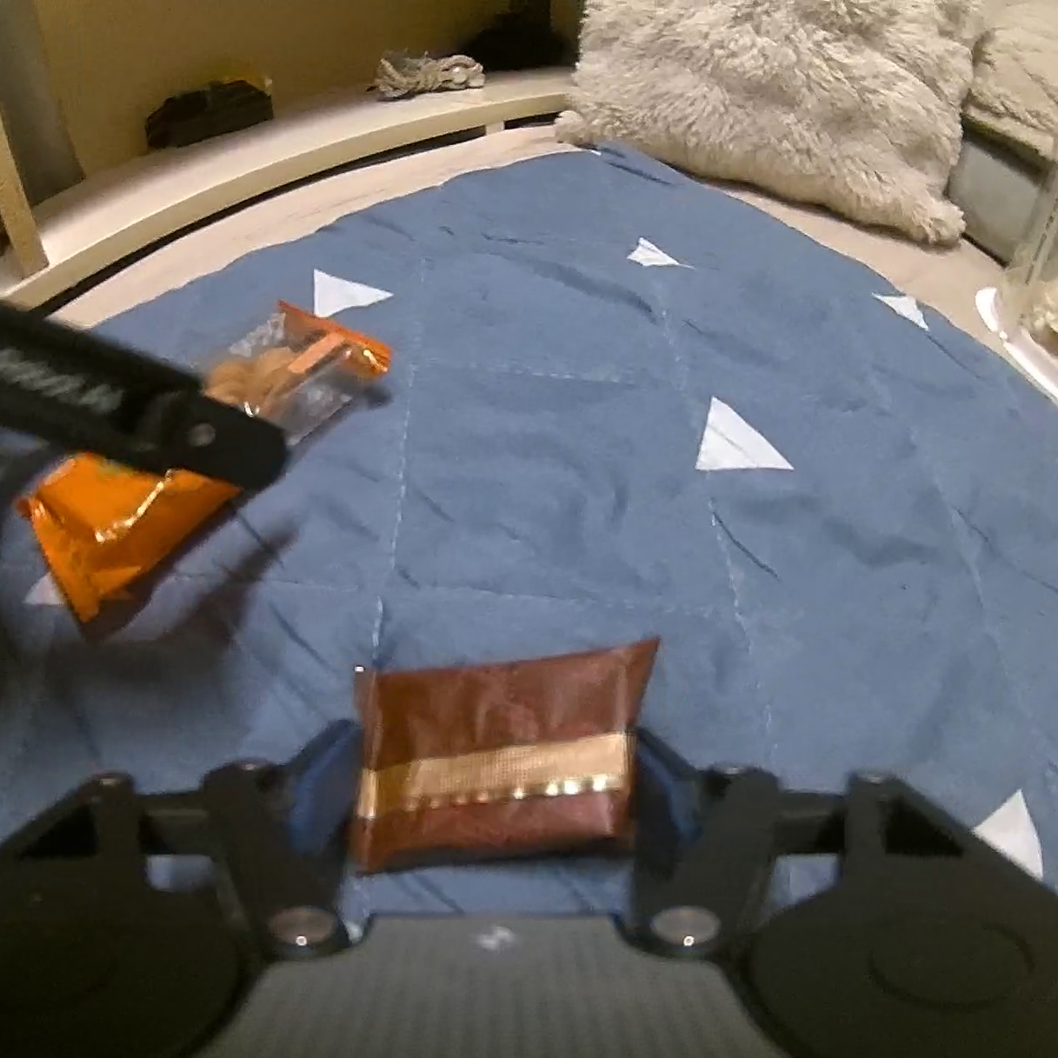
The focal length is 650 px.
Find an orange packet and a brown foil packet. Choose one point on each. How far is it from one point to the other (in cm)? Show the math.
Orange packet: at (105, 523), depth ≈ 16.0 cm
Brown foil packet: at (496, 759), depth ≈ 15.0 cm
Gap in the image plane ≈ 12.7 cm
Depth gap = 16.0 - 15.0 = 1.0 cm
Total distance = √(gap in the image plane² + depth gap²) = √(12.7² + 1.0²) = 12.7 cm
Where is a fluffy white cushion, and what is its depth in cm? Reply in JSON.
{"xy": [830, 103], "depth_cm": 32.6}
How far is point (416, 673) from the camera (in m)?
0.157
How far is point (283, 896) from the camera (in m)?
0.061
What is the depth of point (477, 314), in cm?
25.6
